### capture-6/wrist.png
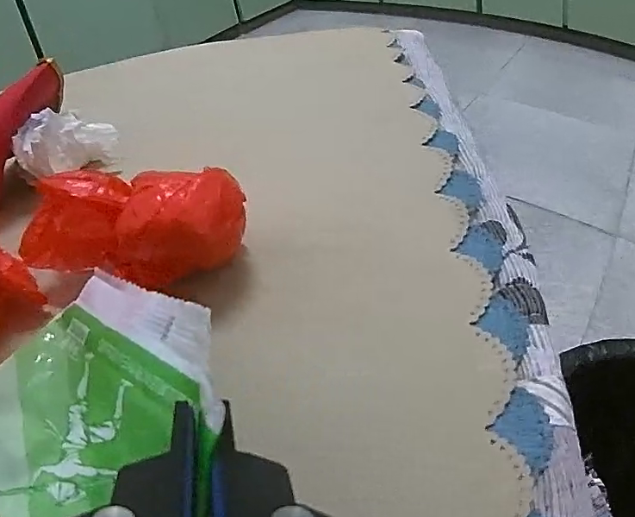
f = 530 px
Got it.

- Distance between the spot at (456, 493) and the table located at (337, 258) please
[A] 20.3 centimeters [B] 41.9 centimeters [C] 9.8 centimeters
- [C]
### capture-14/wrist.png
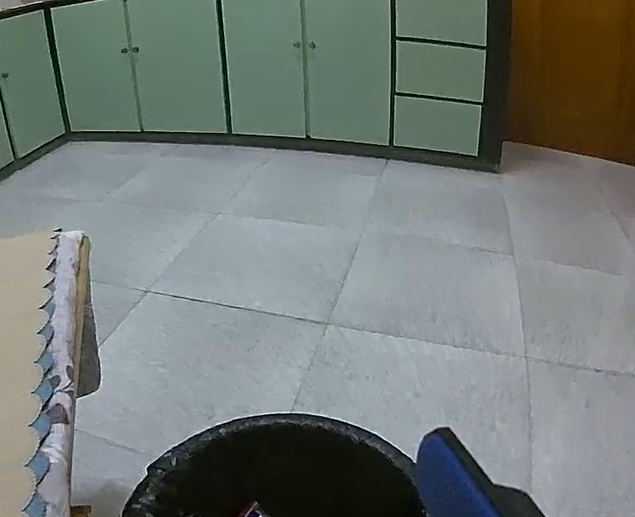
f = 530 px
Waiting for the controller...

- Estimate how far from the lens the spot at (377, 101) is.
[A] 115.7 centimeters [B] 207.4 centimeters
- [B]
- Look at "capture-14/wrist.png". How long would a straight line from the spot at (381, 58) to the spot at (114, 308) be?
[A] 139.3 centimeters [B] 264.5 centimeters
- [A]
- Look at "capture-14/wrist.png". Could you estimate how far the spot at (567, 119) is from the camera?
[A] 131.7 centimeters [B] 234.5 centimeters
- [B]
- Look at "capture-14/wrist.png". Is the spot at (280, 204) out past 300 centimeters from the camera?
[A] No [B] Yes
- [A]
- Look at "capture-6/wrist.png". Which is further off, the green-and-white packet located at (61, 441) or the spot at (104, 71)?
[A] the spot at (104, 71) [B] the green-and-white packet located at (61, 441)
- [A]
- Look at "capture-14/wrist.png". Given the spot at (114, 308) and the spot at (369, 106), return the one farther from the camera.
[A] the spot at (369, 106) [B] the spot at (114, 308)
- [A]
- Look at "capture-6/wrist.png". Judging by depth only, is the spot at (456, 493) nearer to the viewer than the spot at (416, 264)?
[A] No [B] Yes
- [B]
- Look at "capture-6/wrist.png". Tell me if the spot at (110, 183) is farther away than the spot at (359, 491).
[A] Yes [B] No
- [A]
